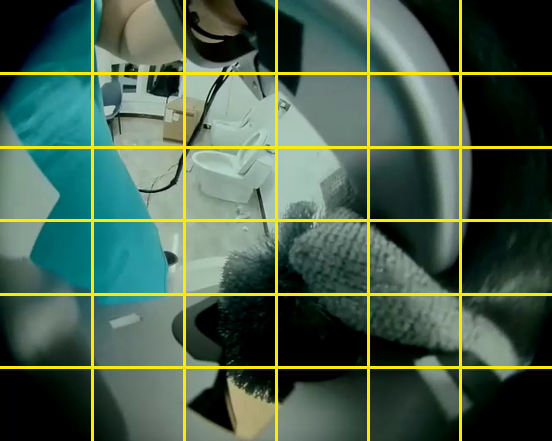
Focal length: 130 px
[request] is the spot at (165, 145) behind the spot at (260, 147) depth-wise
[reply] yep
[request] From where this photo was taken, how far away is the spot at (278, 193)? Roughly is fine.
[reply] about 1.3 m
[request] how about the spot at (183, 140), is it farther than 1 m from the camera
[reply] yep
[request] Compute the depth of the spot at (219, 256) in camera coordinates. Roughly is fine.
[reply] about 1.1 m
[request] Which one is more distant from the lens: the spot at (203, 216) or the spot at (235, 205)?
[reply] the spot at (235, 205)
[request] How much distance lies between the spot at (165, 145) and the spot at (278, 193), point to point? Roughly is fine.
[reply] about 1.7 m
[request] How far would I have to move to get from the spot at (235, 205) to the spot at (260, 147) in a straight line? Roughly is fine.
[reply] about 0.7 m
